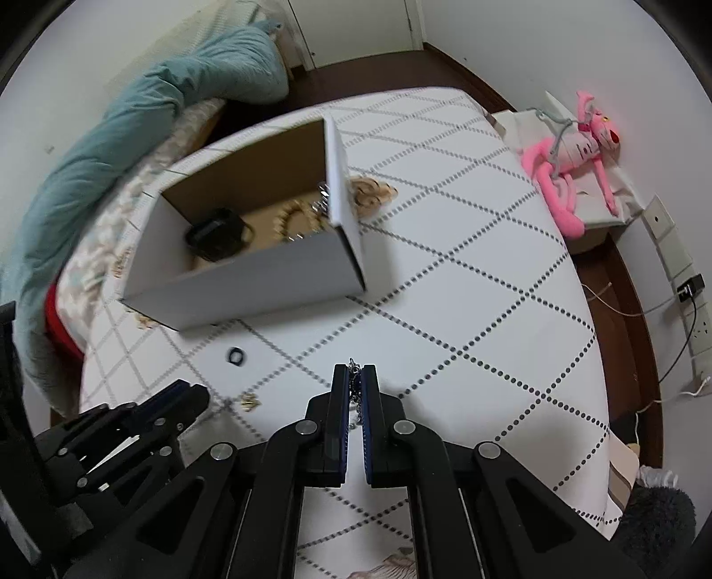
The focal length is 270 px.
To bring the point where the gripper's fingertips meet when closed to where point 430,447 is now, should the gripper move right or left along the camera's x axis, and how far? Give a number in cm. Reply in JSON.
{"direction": "right", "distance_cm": 2.0}

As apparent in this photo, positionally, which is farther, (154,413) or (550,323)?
(550,323)

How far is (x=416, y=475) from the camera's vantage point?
0.056 meters

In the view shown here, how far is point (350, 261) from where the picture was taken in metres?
0.150

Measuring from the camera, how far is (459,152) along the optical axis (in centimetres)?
22.2

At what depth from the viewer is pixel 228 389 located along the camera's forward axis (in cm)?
17.9

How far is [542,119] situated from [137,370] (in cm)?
101.7

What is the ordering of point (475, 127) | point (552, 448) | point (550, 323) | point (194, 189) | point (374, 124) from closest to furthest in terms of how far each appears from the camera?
point (552, 448)
point (550, 323)
point (194, 189)
point (475, 127)
point (374, 124)

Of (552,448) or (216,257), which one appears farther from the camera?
(216,257)

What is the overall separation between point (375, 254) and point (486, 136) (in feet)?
0.620

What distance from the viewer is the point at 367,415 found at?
8.4 centimetres

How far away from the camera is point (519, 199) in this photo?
18.6 centimetres

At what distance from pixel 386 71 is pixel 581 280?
1601mm

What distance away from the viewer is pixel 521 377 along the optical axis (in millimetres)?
139

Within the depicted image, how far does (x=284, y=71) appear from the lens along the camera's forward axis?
1.036 m

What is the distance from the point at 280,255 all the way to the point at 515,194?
193mm

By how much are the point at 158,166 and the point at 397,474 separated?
666 millimetres

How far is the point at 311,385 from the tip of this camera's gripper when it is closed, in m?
0.050

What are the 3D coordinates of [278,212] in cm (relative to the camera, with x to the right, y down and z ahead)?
(-6.8, -8.2, 23.4)

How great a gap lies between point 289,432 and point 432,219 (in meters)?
0.178

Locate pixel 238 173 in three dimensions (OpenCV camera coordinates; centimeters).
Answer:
(-10.0, -11.2, 20.5)

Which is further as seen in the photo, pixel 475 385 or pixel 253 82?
pixel 253 82

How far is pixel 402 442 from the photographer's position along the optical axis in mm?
69

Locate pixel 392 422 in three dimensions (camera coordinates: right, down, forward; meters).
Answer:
(0.012, 0.037, 0.079)

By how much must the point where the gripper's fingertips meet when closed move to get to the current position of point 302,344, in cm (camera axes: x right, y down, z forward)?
(-3.5, -0.9, 5.1)

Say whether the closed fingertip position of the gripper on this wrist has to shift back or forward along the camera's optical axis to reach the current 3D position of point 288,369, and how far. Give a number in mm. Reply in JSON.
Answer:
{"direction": "forward", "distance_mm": 46}

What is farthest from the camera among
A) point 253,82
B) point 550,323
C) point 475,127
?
point 253,82
